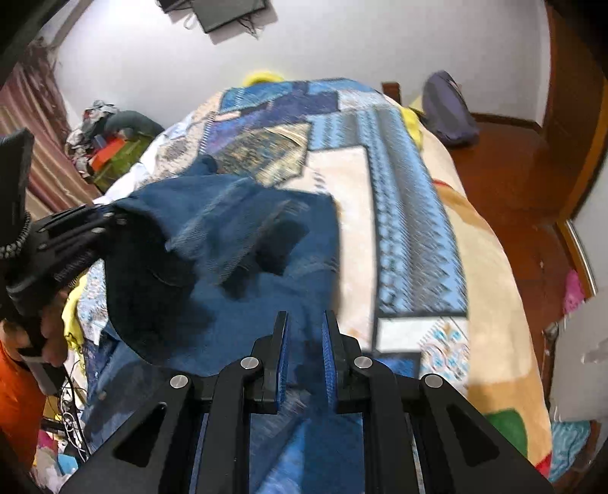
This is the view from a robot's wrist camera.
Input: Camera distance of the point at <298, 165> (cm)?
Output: 33.3 centimeters
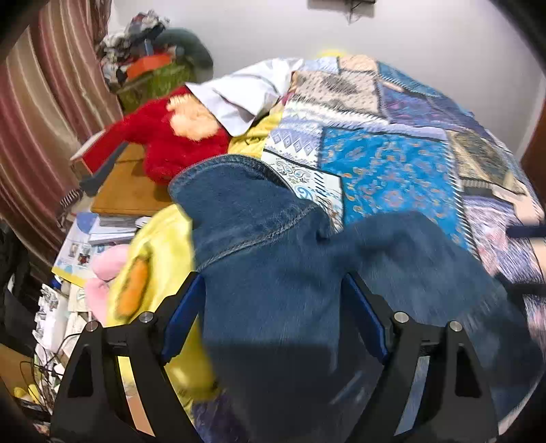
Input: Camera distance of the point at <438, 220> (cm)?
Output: 24.3 centimeters
